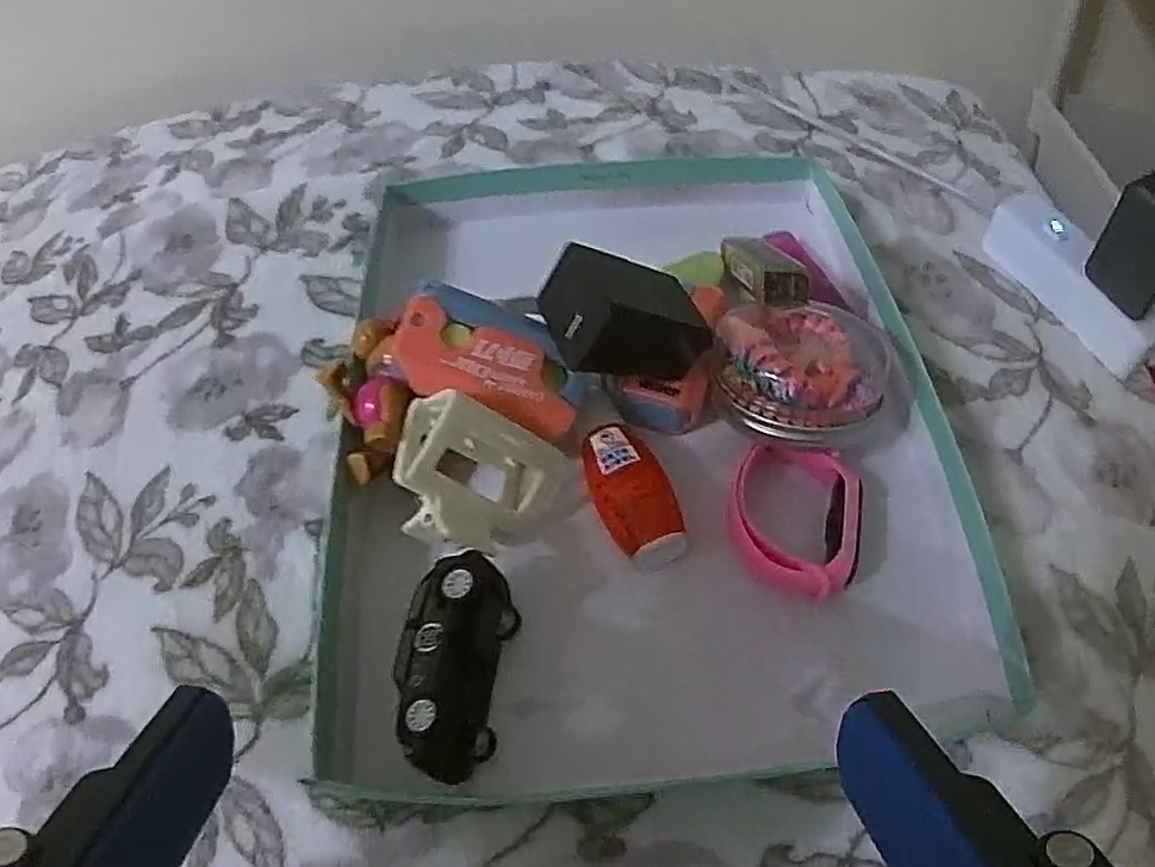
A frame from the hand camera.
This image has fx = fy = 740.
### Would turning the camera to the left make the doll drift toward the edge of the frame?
No.

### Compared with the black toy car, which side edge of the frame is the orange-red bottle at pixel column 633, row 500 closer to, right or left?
Right.

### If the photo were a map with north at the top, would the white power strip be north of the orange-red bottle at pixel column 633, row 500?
Yes.

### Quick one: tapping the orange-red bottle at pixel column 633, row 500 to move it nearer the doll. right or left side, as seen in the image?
Right.

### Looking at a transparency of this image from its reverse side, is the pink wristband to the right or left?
Left.

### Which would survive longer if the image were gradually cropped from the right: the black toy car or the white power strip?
The black toy car.

